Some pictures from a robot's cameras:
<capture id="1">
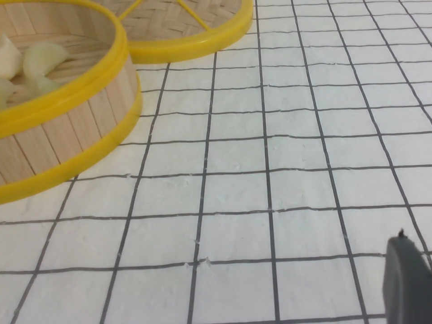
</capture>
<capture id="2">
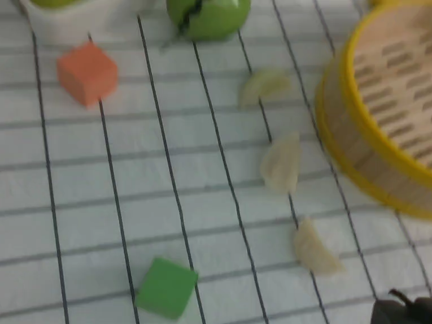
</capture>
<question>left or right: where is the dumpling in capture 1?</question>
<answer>left</answer>
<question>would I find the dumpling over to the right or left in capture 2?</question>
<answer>right</answer>
